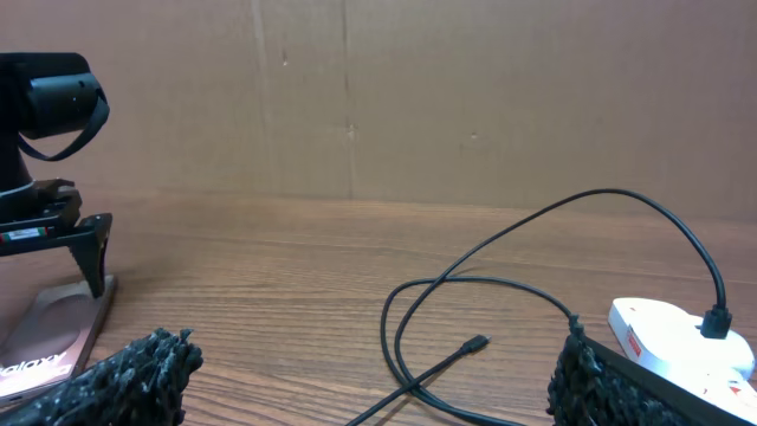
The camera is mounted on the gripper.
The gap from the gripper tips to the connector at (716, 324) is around 293 millimetres.
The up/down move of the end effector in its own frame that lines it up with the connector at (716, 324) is 109 millimetres down.
